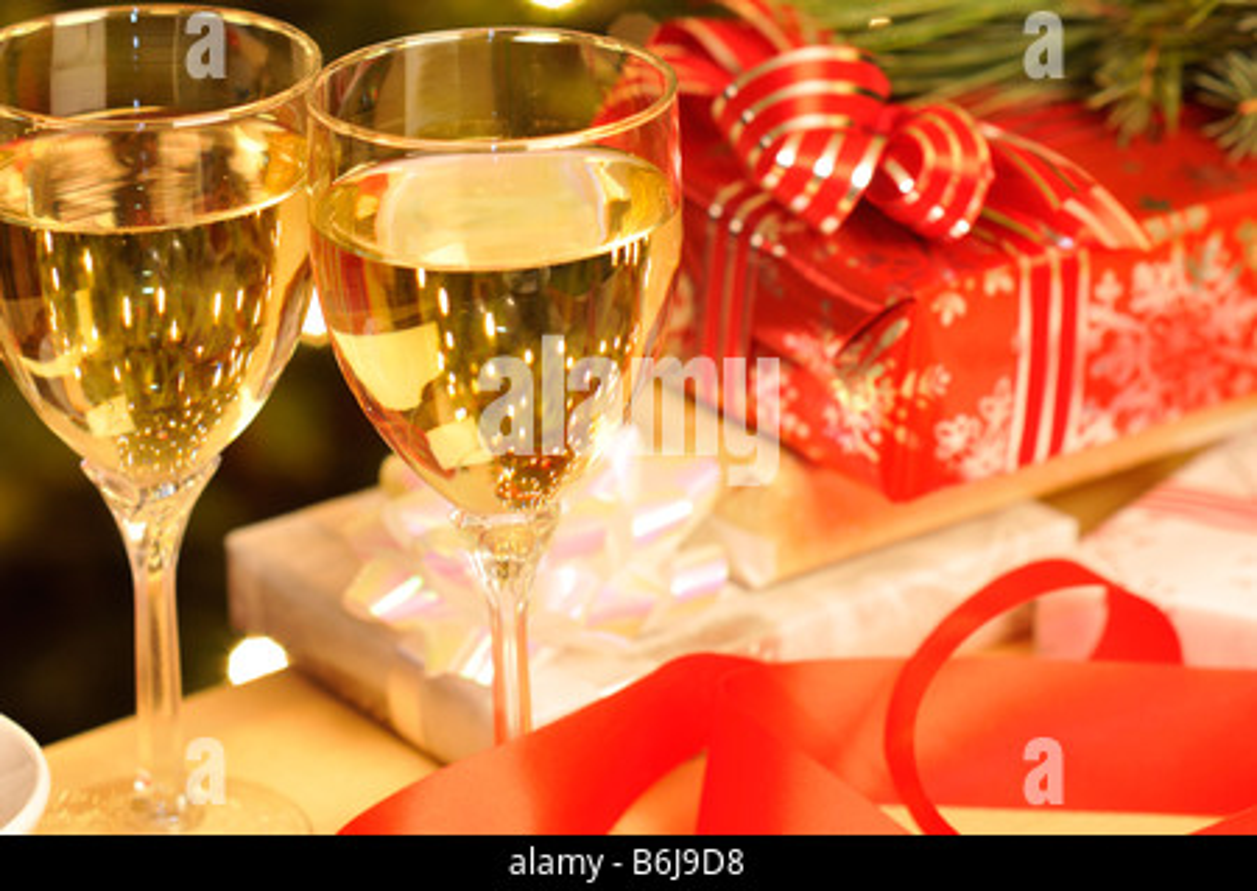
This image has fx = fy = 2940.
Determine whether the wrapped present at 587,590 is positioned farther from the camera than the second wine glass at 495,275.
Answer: Yep
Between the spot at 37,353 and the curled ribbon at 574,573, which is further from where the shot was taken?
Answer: curled ribbon at 574,573
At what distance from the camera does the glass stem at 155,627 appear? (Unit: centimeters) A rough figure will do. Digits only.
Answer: 66
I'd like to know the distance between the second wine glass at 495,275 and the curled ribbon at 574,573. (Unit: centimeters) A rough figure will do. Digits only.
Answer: 14
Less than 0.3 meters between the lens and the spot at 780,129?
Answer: Nope
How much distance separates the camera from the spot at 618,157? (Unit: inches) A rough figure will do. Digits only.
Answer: 23
